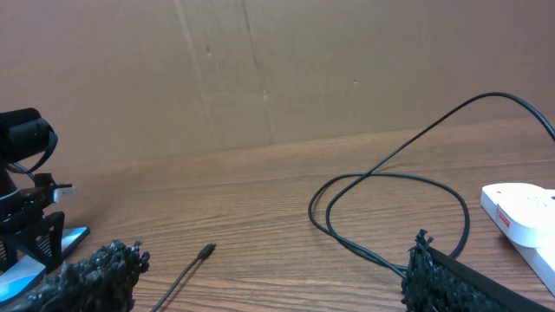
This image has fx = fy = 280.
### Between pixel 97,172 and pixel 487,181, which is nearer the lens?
Pixel 487,181.

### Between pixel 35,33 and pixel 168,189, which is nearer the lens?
Pixel 168,189.

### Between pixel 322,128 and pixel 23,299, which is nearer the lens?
Pixel 23,299.

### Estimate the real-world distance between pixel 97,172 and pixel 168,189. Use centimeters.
About 31.0 cm.

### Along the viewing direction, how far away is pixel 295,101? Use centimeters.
About 60.9 cm.

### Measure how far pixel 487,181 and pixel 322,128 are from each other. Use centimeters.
About 31.9 cm.

